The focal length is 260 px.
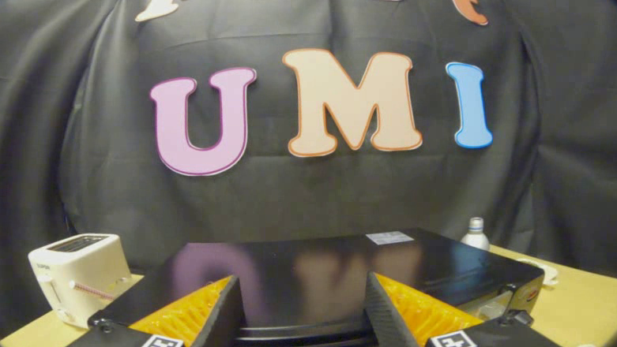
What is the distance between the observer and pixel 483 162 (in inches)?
26.17

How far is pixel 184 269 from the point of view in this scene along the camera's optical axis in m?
0.197

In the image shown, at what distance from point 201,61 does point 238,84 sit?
15.1 centimetres

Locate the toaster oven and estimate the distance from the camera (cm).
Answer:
(319, 274), 19.9 cm

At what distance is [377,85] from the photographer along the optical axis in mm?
625

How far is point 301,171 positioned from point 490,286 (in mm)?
510

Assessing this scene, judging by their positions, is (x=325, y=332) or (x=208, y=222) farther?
(x=208, y=222)

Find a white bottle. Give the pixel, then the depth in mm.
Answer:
(475, 231), 387 mm

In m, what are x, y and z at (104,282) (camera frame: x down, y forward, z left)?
(0.214, 0.303, 0.355)

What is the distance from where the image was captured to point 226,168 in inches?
23.57

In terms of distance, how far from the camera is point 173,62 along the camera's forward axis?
599mm

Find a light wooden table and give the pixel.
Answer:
(587, 313)

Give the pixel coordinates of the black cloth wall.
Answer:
(35,146)

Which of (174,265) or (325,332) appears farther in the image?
(174,265)

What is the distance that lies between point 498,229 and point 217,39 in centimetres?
110.3

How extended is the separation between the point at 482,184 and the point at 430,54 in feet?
1.568

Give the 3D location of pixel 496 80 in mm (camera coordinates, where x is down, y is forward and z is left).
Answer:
(-378, 664, -649)

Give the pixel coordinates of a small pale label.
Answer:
[388, 238]

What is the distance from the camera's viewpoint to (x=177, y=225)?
1.947 feet

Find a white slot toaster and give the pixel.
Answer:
[79, 274]

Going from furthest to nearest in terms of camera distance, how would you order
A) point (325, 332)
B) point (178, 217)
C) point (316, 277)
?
point (178, 217) > point (316, 277) > point (325, 332)

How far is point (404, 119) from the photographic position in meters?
0.633

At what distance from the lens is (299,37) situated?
0.614m
